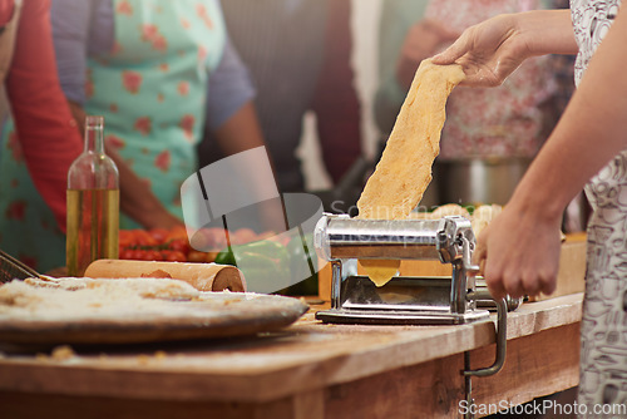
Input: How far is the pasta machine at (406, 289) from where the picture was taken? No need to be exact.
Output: 1.8 metres
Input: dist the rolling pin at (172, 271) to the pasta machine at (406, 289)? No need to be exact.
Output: 0.4 metres
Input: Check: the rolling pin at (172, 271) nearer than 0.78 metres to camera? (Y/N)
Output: N
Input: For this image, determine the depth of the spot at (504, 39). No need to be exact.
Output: 1.9 metres
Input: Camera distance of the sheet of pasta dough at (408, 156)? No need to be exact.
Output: 1.8 metres
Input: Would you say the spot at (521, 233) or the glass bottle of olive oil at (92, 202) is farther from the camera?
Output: the glass bottle of olive oil at (92, 202)
